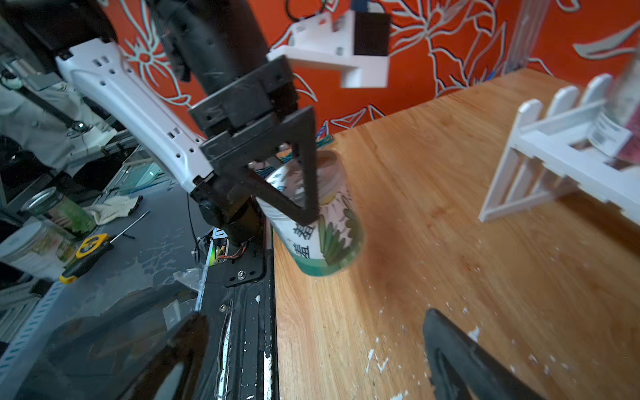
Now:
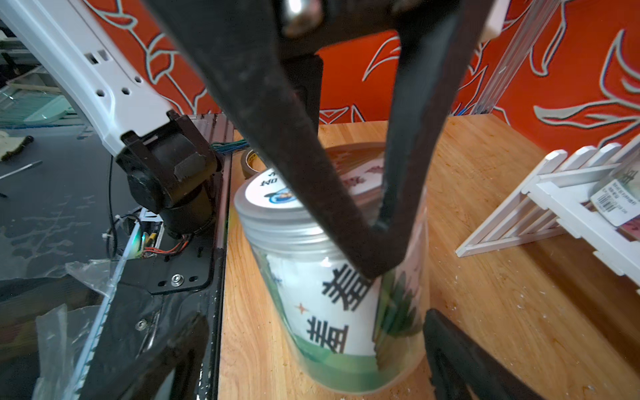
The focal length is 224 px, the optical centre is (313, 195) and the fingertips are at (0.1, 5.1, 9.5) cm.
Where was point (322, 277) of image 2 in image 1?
[292, 227]
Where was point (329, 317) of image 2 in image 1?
[304, 243]
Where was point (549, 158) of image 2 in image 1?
[522, 110]
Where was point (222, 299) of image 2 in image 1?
[274, 285]
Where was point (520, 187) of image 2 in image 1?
[508, 143]
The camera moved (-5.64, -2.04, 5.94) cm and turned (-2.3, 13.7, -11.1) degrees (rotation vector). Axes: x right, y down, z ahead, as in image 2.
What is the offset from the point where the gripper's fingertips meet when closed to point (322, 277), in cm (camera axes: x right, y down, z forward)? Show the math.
Same point in image 1: (292, 227)
Lens distortion: small
Without the rotation = (292, 227) rotated by (2.3, -13.7, 11.1) degrees = (231, 209)
Parallax in x = 231 − 322 = -91 px
Pixels from centre = 231 − 313 = -82 px
Depth = (focal length × move right − pixels from centre × move ahead) ÷ parallax = (224 × (-5.64) − (-82) × 5.94) ÷ (-91) = (-1263.36 − (-487.08)) ÷ (-91) = -776.28 ÷ (-91) = 8.5 cm
Right of the camera ≈ 0.3 cm
Down from the camera ≈ 2.9 cm
Offset = (right, down, depth) − fingertips = (0.3, 2.9, 8.5) − (0.1, 5.1, 9.5) = (0.2, -2.2, -1.0) cm
If I closed now, would that point be between the fingertips? no
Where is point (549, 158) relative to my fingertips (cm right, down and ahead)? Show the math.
Same point in image 1: (522, 110)
Lens distortion: small
Without the rotation = (522, 110) rotated by (2.3, -13.7, 11.1) degrees = (451, 146)
Parallax in x = 451 − 549 = -98 px
Pixels from centre = 451 − 313 = 138 px
Depth = (focal length × move right − pixels from centre × move ahead) ÷ parallax = (224 × (-5.64) − 138 × 5.94) ÷ (-98) = (-1263.36 − 819.72) ÷ (-98) = -2083.08 ÷ (-98) = 21.3 cm
Right of the camera ≈ 22.5 cm
Down from the camera ≈ -3.2 cm
Offset = (right, down, depth) − fingertips = (22.5, -3.2, 21.3) − (0.1, 5.1, 9.5) = (22.4, -8.3, 11.8) cm
If I closed now, would that point be between the fingertips? no
